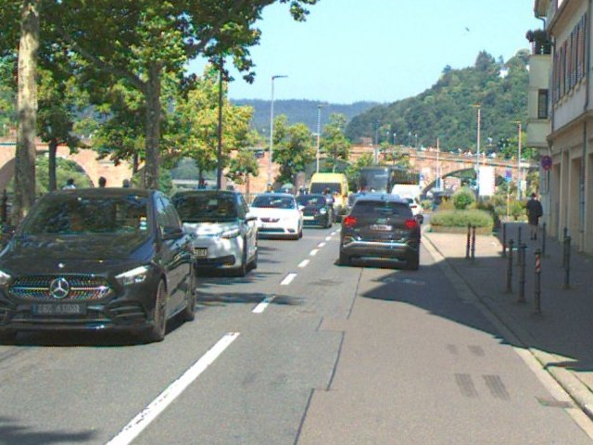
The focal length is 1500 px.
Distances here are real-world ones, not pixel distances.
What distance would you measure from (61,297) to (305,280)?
39.4 ft

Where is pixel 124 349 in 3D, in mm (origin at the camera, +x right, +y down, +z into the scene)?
(-1694, 1208, 15049)

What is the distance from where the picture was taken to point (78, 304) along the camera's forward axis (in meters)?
15.4

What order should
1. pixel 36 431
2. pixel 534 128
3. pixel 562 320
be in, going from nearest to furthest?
pixel 36 431 < pixel 562 320 < pixel 534 128

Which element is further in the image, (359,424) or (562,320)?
(562,320)

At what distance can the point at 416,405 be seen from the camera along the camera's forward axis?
11.5m

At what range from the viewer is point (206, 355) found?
1437 centimetres

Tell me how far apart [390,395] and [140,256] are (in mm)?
4406

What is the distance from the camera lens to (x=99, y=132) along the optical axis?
230 ft

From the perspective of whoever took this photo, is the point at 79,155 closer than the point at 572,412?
No

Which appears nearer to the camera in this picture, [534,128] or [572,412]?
[572,412]

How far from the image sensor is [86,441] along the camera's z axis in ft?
31.3

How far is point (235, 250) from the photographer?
27620 millimetres

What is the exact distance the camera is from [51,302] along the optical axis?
50.1 feet

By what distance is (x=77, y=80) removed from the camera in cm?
5748

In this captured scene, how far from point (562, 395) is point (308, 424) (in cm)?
321

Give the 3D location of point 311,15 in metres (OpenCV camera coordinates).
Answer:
(0.47, -5.91, 44.87)

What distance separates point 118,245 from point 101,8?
821 inches

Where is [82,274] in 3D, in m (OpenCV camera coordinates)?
(-2.15, 0.50, 15.33)

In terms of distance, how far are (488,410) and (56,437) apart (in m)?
3.49

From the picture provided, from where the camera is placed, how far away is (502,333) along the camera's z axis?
1836 centimetres

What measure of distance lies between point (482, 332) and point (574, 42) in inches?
1355

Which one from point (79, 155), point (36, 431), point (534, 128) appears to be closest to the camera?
point (36, 431)
